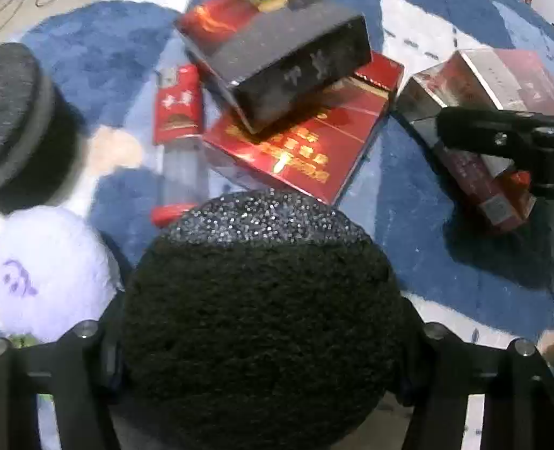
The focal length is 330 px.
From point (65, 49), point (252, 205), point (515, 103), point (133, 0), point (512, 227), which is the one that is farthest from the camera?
point (133, 0)

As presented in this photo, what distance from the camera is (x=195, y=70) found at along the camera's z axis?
0.145 m

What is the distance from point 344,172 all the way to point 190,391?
0.087 m

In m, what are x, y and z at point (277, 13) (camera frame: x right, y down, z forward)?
(0.001, -0.081, 0.109)

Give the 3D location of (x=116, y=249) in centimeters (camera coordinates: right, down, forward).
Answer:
(-6.6, 1.2, 12.7)

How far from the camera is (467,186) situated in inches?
5.50

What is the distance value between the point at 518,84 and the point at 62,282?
0.653 ft

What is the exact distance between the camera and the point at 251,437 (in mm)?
68

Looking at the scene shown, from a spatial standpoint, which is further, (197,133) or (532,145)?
(197,133)

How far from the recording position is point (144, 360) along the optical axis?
68 mm

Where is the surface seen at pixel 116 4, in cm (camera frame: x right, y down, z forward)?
(-10.9, -14.8, 16.9)

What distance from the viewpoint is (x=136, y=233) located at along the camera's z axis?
0.130 metres

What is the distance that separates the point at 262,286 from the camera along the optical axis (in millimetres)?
69

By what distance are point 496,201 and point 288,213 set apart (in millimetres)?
111

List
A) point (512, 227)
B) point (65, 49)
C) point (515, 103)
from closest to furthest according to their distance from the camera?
point (515, 103), point (512, 227), point (65, 49)

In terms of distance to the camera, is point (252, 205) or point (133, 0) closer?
point (252, 205)

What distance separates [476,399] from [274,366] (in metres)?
0.123

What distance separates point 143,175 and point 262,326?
94mm

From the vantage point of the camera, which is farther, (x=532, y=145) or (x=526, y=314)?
(x=526, y=314)

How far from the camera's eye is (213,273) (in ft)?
0.225

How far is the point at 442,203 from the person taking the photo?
5.80 inches

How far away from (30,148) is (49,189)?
29 mm

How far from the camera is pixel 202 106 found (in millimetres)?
141
